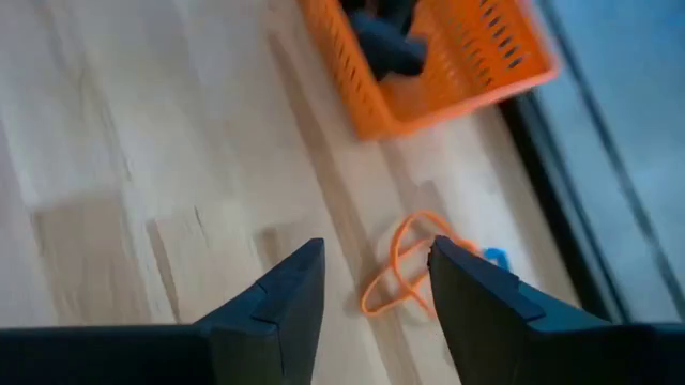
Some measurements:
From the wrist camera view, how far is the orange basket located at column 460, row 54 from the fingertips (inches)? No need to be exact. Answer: My estimate: 7 inches.
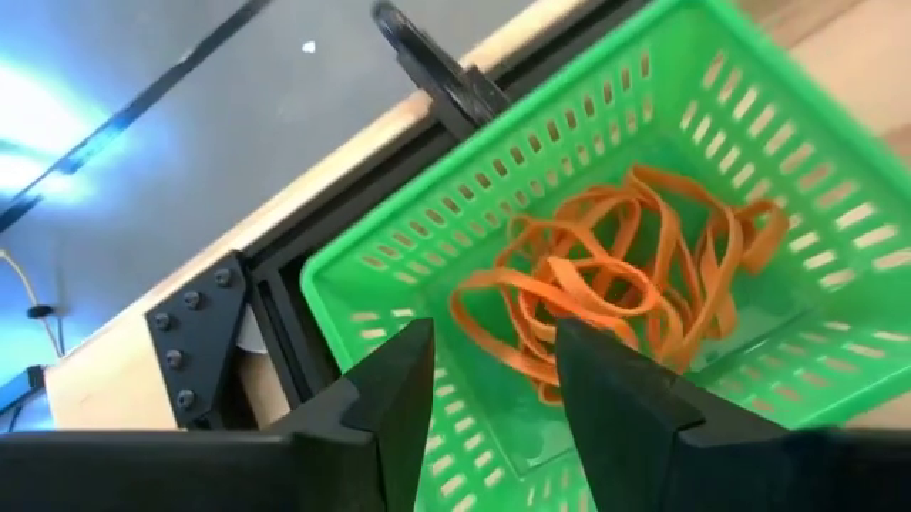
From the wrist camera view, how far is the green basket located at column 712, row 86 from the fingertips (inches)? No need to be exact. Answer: My estimate: 4 inches.
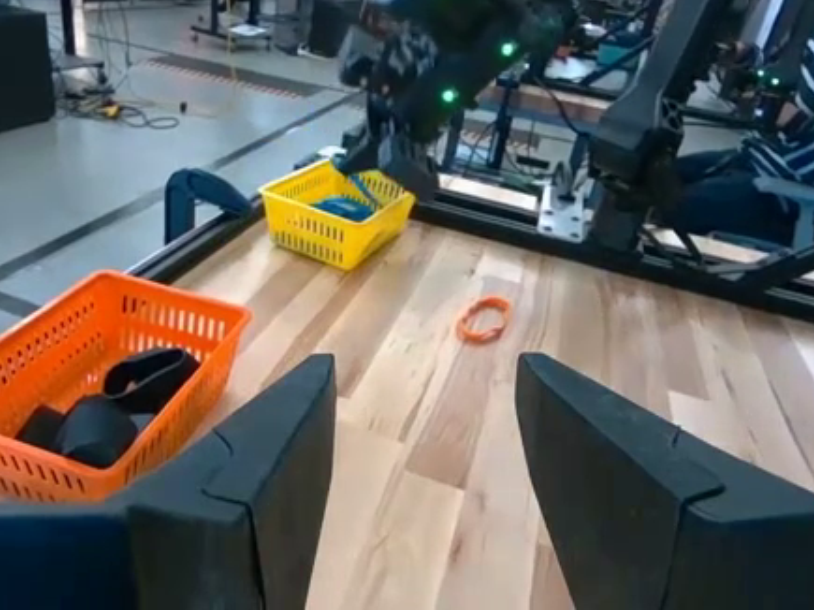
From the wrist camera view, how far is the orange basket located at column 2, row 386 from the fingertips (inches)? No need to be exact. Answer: My estimate: 12 inches.
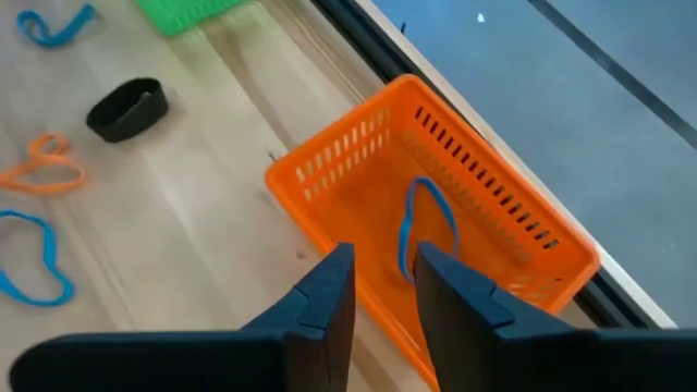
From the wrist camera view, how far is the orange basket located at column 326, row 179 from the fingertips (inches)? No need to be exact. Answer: My estimate: 5 inches.
